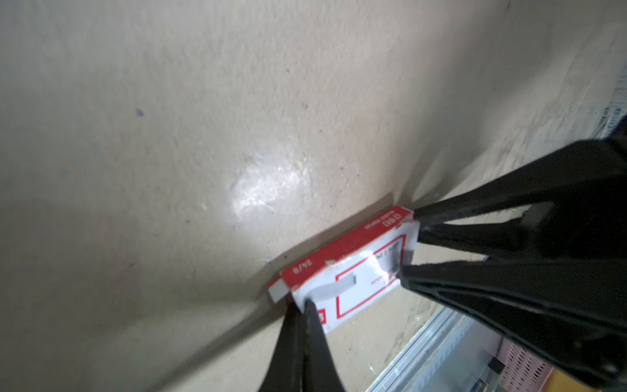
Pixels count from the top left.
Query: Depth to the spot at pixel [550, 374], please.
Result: 476 mm
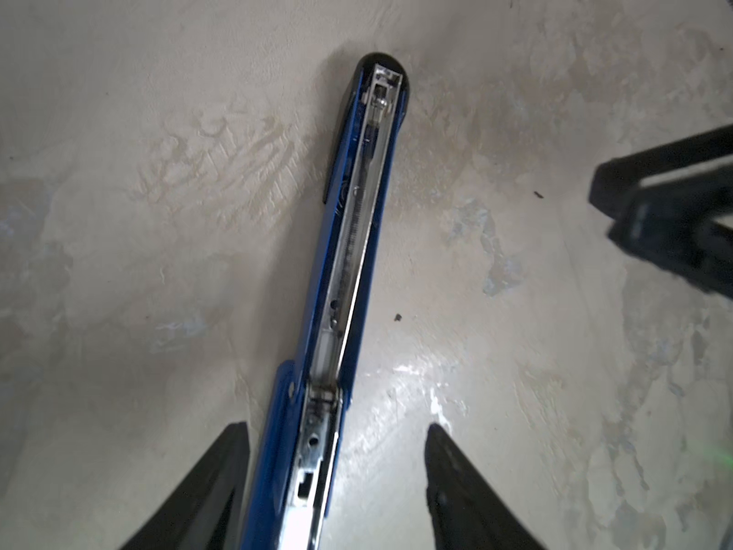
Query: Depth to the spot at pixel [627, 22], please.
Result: 239 mm
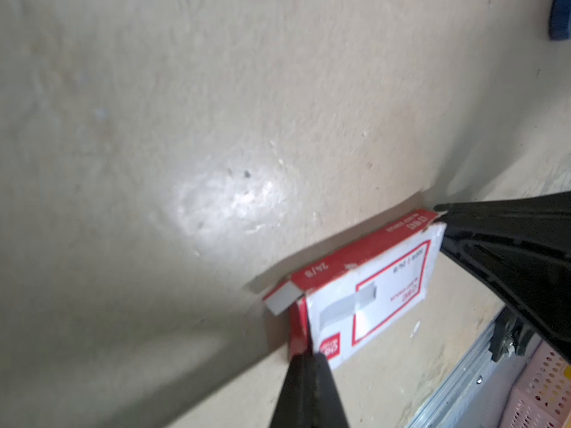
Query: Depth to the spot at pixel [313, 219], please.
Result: 92 mm
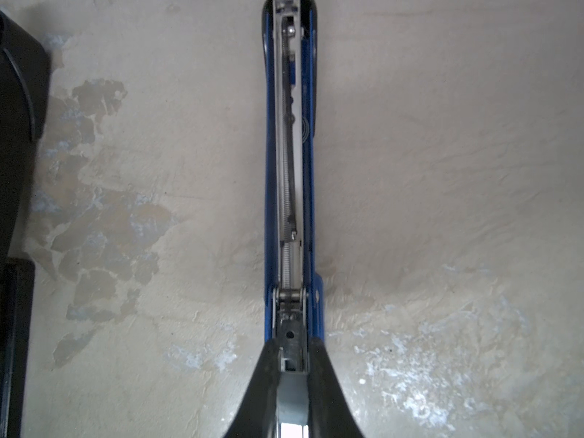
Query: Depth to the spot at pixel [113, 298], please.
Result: 154 mm
